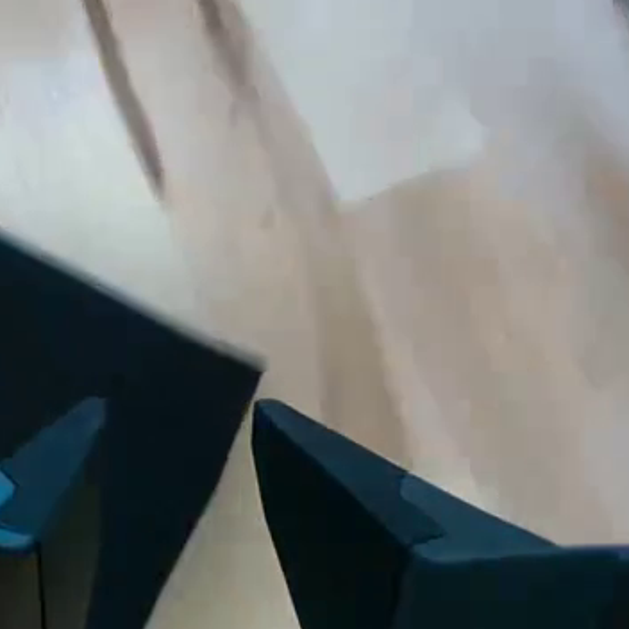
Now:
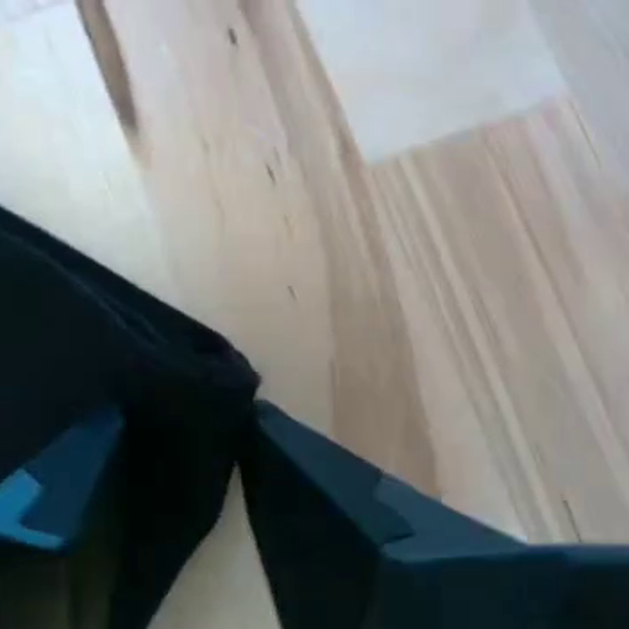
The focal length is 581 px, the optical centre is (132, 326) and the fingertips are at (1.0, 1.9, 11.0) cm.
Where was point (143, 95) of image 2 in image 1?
[166, 159]
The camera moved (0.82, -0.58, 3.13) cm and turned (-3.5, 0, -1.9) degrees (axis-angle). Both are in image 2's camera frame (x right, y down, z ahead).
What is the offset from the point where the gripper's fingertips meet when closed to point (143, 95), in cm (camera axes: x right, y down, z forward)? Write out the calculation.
In image 1: (166, 159)
Lens distortion: small
Corrected for the turn = (166, 159) rotated by (3.5, 0, 1.9) degrees = (173, 121)
Disparity in x = 173 - 143 = 30 px
Pixels from centre = 173 - 132 = 41 px
Depth = (focal length · move right - pixels from centre · move ahead) / disparity = (581 · 0.82 - 41 · 3.13) / 30 = (476.42 - 128.33) / 30 = 348.09 / 30 = 11.6 cm
Right of the camera = (x - centre x) · depth / focal length = (143 - 132) · 11.6 / 581 = 0.2 cm
Down from the camera = (y - centre y) · depth / focal length = (95 - 326) · 11.6 / 581 = -4.6 cm
Offset = (right, down, depth) - fingertips = (0.2, -4.6, 11.6) - (1.0, 1.9, 11.0) = (-0.8, -6.5, 0.6) cm
Would closing now pinch that exact spot? no
